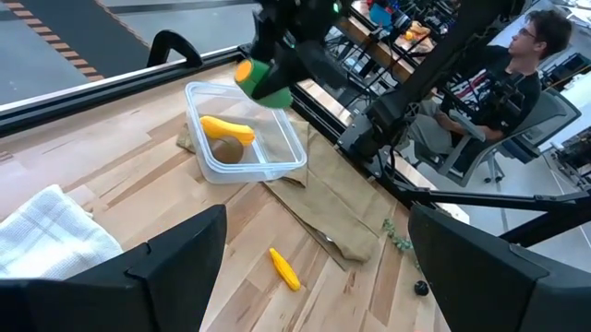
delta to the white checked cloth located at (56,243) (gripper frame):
left by 223 millimeters, then down by 97 millimeters, then forward by 126 millimeters
